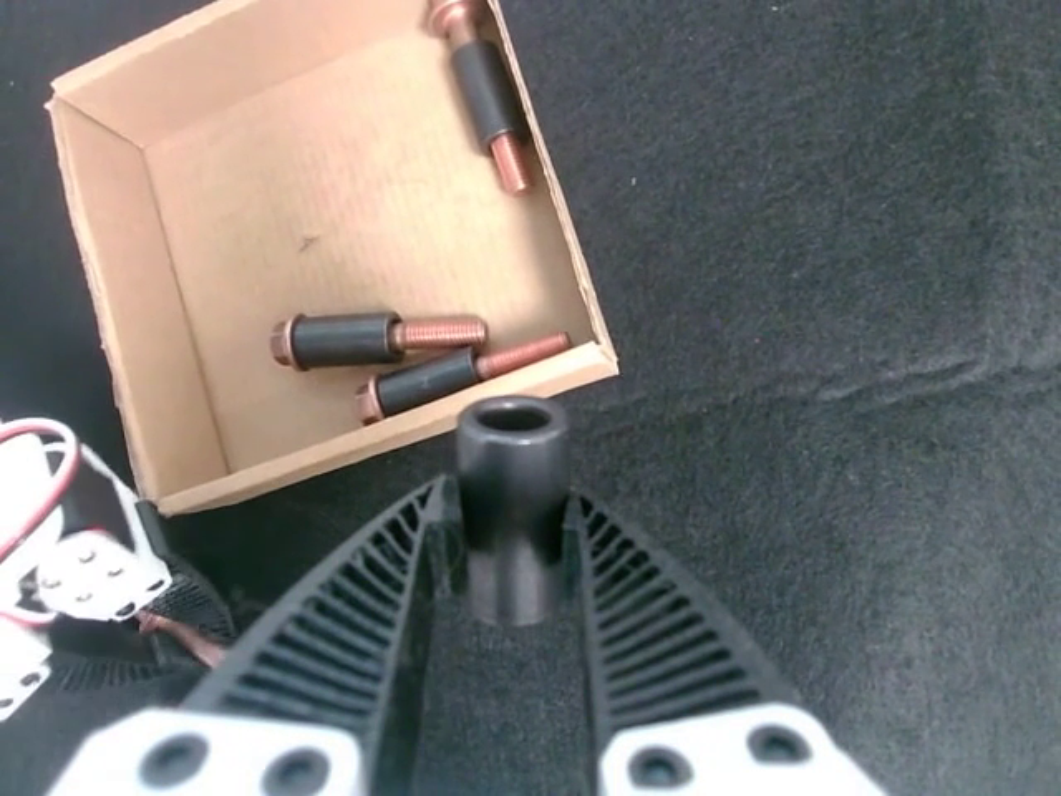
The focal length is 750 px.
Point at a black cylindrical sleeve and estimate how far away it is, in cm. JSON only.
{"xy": [511, 456], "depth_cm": 11.9}
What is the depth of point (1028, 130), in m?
0.23
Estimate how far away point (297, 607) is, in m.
0.10
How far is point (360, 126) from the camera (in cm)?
27.8
